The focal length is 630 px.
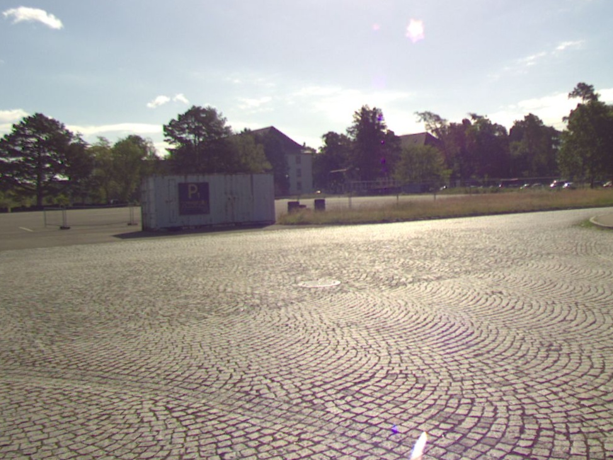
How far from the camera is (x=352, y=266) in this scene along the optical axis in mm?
12903

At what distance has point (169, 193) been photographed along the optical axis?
98.7 feet

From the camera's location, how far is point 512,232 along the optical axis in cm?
2173

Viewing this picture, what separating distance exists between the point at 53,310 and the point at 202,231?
21366mm

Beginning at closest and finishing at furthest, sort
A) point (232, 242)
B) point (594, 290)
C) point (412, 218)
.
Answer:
point (594, 290), point (232, 242), point (412, 218)

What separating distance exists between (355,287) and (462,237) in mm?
10819

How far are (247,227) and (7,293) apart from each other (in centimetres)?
2017

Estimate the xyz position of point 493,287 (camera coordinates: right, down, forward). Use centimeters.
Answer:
(280, 84, 921)

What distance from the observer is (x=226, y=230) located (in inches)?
1237

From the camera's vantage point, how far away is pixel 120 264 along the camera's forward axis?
1613 centimetres

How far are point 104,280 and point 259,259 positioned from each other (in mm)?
3912

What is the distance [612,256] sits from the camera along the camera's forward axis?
12.7 m

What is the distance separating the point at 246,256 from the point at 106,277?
4080 mm

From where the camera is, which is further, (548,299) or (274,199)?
(274,199)

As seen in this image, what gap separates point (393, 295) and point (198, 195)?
22.5 m

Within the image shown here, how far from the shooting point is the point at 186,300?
970 centimetres

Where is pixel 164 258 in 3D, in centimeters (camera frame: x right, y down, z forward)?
(-375, 74, 1749)

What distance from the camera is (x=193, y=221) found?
1206 inches

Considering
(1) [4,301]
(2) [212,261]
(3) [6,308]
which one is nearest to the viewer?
(3) [6,308]

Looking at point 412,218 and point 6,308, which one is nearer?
point 6,308

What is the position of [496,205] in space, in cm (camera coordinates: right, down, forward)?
(1227, -148, 3930)

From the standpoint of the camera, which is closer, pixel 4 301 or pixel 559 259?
pixel 4 301

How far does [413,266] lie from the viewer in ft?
40.2
